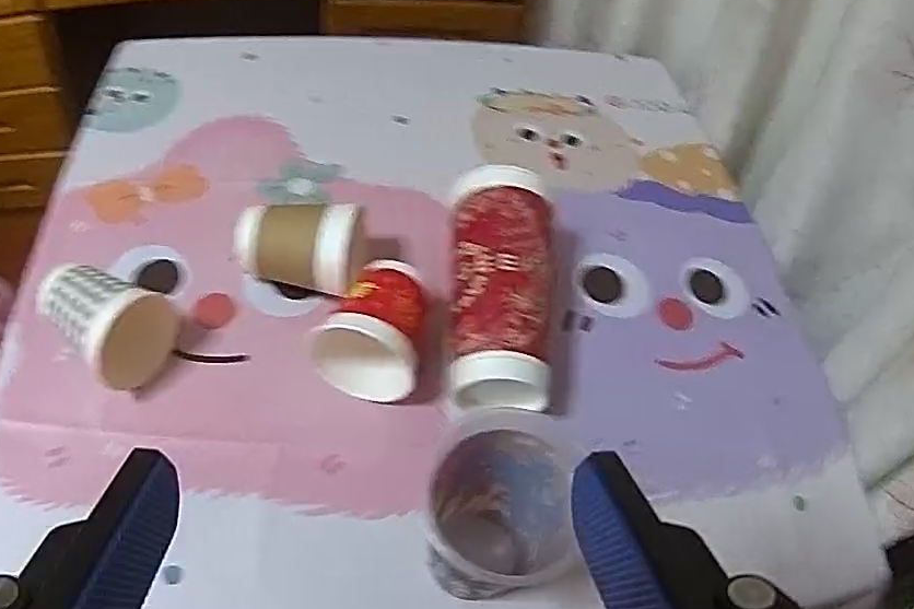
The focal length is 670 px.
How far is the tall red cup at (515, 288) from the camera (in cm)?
46.3
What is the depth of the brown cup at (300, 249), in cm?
47.9
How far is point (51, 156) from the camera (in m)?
1.221
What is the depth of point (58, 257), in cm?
51.6
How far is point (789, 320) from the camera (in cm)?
53.0
